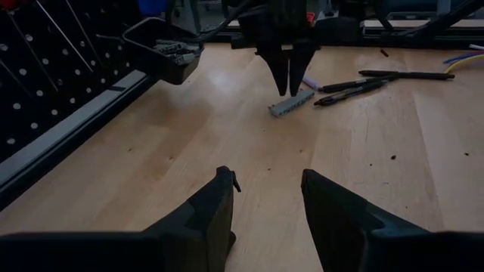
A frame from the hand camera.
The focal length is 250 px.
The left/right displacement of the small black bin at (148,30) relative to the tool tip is 178 millimetres left.
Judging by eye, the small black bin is 425 millimetres from the camera.
